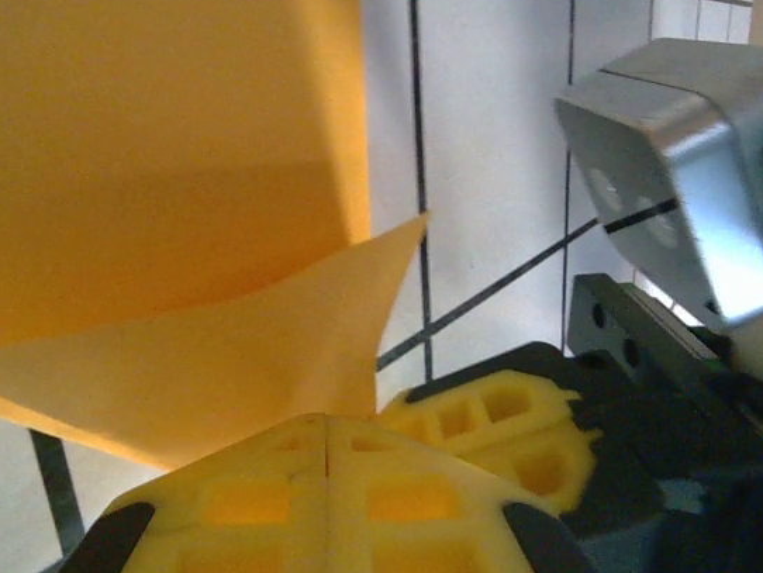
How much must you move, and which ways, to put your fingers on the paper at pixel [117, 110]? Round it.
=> 1 in left, 2 in up, 1 in forward
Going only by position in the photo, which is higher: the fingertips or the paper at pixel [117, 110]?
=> the paper at pixel [117, 110]
